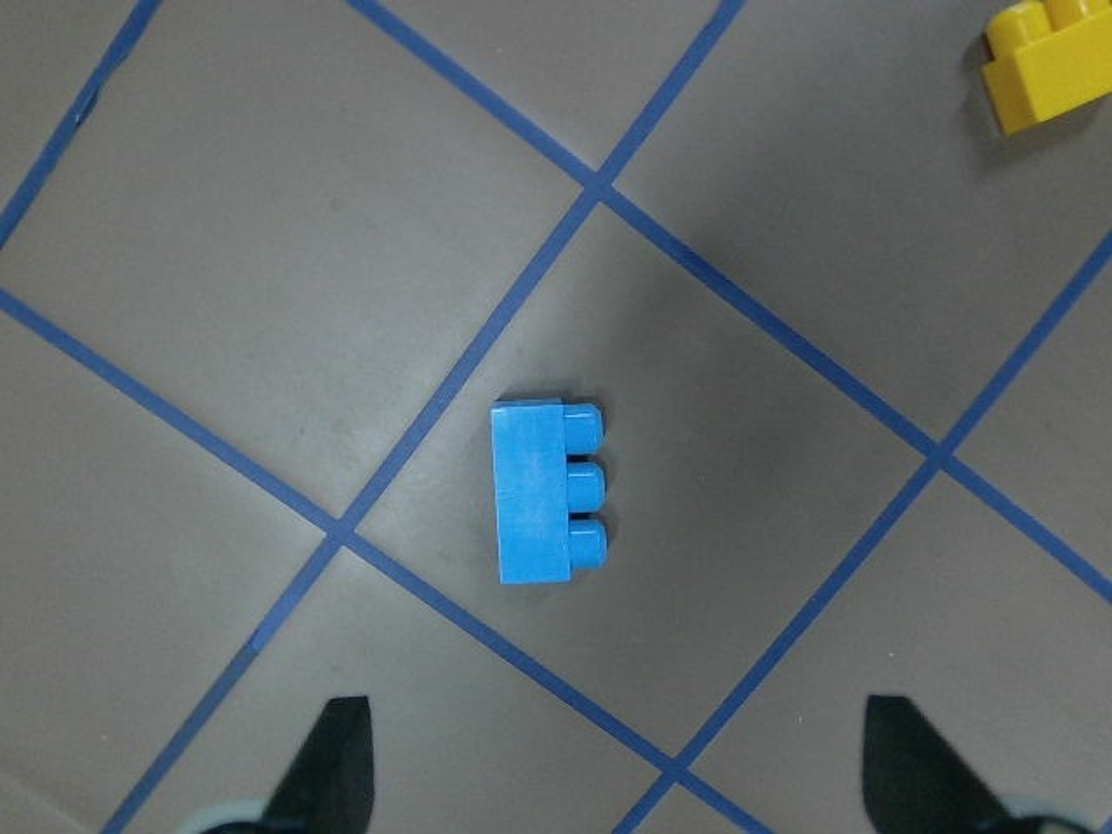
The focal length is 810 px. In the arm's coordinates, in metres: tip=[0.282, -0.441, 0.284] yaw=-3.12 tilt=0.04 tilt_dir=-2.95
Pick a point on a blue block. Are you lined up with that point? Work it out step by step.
Blue block: at (542, 487)
Where the gripper would land: (570, 477)
Gap right in the image ≈ -0.014 m
Gap up in the image ≈ -0.005 m
Image right, in the arm's axes = (cos(yaw), sin(yaw)) = (cos(-3.12), sin(-3.12)) = (-1.000, -0.022)
Image up, in the arm's axes = (-sin(yaw), cos(yaw)) = (0.022, -1.000)
Move = gap right × image right + gap up × image up = -0.014 × (-1.000, -0.022) + (-0.005) × (0.022, -1.000) = (0.014, 0.005) m
Target = tip + move = (0.282, -0.441) + (0.014, 0.005) = (0.296, -0.436) m
Length of the move = √(0.014² + 0.005²) = 0.015 m
Lined up (within 0.02 m)? 0.015 < 0.02, so yes
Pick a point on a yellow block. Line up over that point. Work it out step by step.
Yellow block: at (1052, 47)
Where the gripper would land: (570, 477)
Gap right in the image ≈ 0.240 m
Gap up in the image ≈ 0.210 m
Image right, in the arm's axes = (cos(yaw), sin(yaw)) = (cos(-3.12), sin(-3.12)) = (-1.000, -0.022)
Image up, in the arm's axes = (-sin(yaw), cos(yaw)) = (0.022, -1.000)
Move = gap right × image right + gap up × image up = 0.240 × (-1.000, -0.022) + 0.210 × (0.022, -1.000) = (-0.235, -0.215) m
Target = tip + move = (0.282, -0.441) + (-0.235, -0.215) = (0.047, -0.656) m
Length of the move = √((-0.235)² + (-0.215)²) = 0.319 m
Already lined up (within 0.02 m)? 0.319 ≥ 0.02, so no
